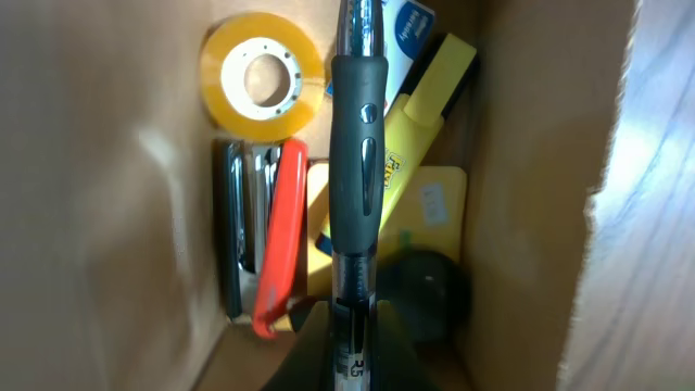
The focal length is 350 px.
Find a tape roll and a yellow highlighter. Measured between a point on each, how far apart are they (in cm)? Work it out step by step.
Tape roll: pixel (258, 34), depth ≈ 15.5 cm
Yellow highlighter: pixel (416, 114), depth ≈ 16.4 cm
Difference across the image ≈ 7.9 cm
Depth difference = 16.4 - 15.5 = 0.9 cm
Straight-line distance = √(difference across the image² + depth difference²) = √(7.9² + 0.9²) = 8.0 cm
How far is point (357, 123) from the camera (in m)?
0.073
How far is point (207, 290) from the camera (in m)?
0.172
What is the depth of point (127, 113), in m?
0.112
